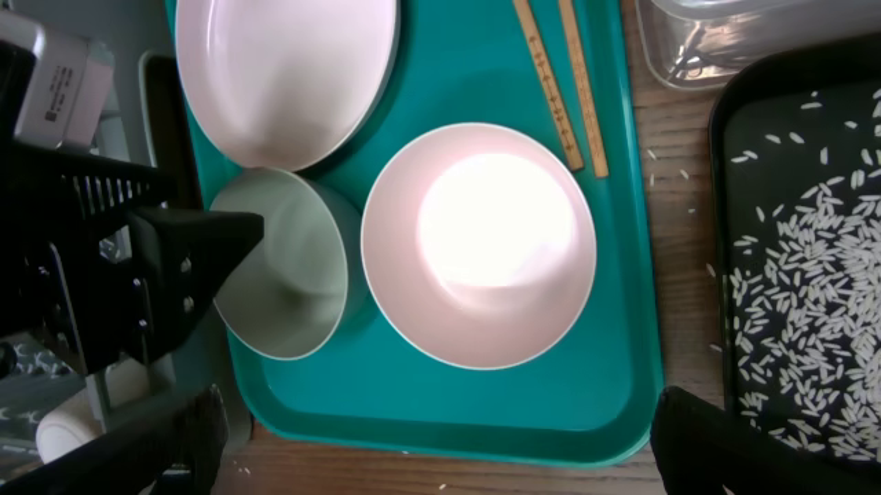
What is the fingertip distance to the black tray @ [833, 69]?
(1) 0.409 metres (2) 0.213 metres
2

With 0.2 metres more along my pointing direction, would I still be short of the teal tray @ [558, 411]?
(1) No (2) Yes
1

How far is the teal tray @ [558, 411] laterally from where the fingertips are?
(1) 0.068 metres right (2) 0.068 metres left
1

